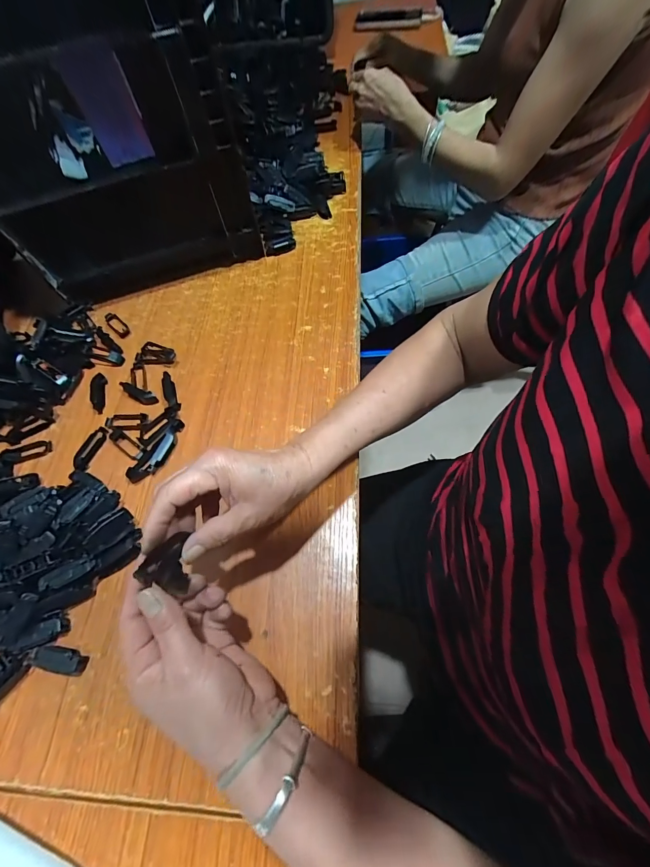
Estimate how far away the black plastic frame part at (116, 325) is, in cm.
53.1
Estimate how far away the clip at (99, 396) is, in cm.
47.1
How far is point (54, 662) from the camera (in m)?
0.324
